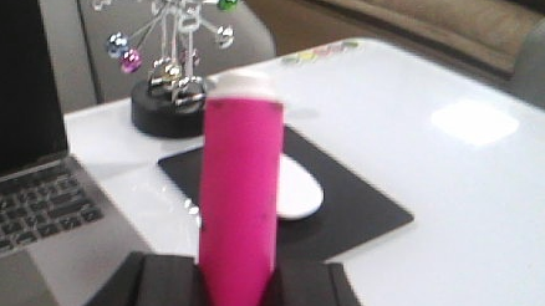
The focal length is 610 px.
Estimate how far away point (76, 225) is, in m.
0.514
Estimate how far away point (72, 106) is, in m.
0.877
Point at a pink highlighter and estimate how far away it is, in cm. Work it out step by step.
Position in the image: (243, 118)
Edges: (204, 279), (266, 283)
Span in the image = sqrt((266 - 204)^2 + (283 - 279)^2) = 62 px
Physical span ≈ 1.1 cm
Distance from the camera = focal length * physical span / span in the image = 610 * 1.1 / 62 = 10.8 cm
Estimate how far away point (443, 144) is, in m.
0.657
